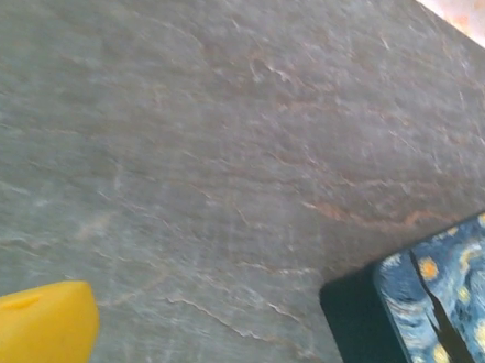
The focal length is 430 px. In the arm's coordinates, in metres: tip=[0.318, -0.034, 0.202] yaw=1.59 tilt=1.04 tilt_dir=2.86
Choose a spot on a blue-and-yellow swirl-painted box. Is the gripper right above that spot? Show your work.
Blue-and-yellow swirl-painted box: at (427, 323)
Going straight down, the gripper lands at: (161, 356)
Offset right in the image ~ 0.129 m
Offset up in the image ~ 0.017 m
Image right, in the arm's axes = (cos(yaw), sin(yaw)) = (cos(1.59), sin(1.59)) = (-0.019, 1.000)
Image up, in the arm's axes = (-sin(yaw), cos(yaw)) = (-1.000, -0.019)
Move = offset right * image right + offset up * image up = 0.129 * (-0.019, 1.000) + 0.017 * (-1.000, -0.019) = (-0.019, 0.129) m
Goal = tip + move = (0.318, -0.034) + (-0.019, 0.129) = (0.299, 0.095) m
Length of the move = sqrt((-0.019)**2 + 0.129**2) = 0.130 m
Lined up (within 0.02 m)? 0.130 >= 0.02, so no
